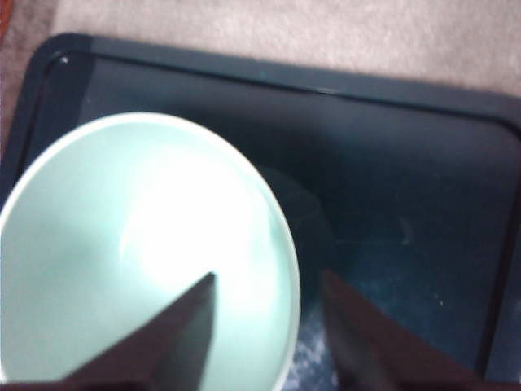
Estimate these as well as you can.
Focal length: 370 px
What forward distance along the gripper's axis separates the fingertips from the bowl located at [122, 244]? In the gripper's forward direction, the gap from the tips to the bowl located at [122, 244] measures 0.054 m.
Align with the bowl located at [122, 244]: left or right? From the hand's current position, the bowl located at [122, 244] is to the left.
